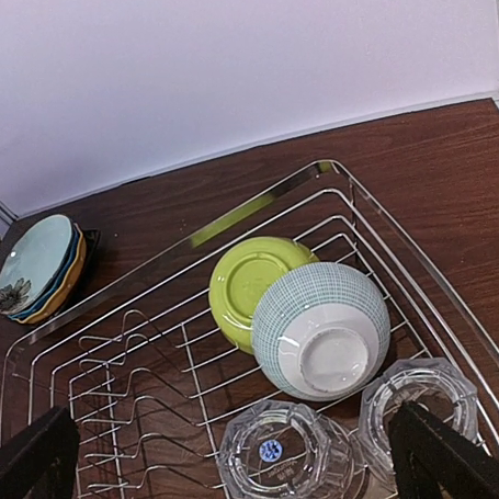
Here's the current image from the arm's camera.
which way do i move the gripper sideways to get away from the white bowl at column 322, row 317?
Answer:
left
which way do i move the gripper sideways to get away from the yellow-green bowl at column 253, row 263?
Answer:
left
